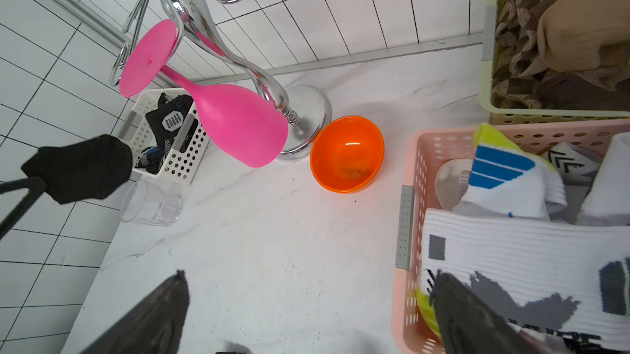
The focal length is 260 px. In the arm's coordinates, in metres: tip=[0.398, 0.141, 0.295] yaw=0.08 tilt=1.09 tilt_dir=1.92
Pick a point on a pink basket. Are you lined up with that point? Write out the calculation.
Pink basket: at (434, 145)
Where the gripper would land if it went straight down: (400, 308)
Gap right in the image ≈ 0.065 m
Gap up in the image ≈ 0.156 m
Image right, in the arm's axes = (cos(yaw), sin(yaw)) = (cos(0.08), sin(0.08)) = (0.997, 0.080)
Image up, in the arm's axes = (-sin(yaw), cos(yaw)) = (-0.080, 0.997)
Move = gap right × image right + gap up × image up = 0.065 × (0.997, 0.080) + 0.156 × (-0.080, 0.997) = (0.052, 0.161) m
Target = tip + move = (0.398, 0.141) + (0.052, 0.161) = (0.450, 0.302) m
Distance to move = √(0.052² + 0.161²) = 0.169 m
Lined up (within 0.02 m)? 0.169 ≥ 0.02, so no
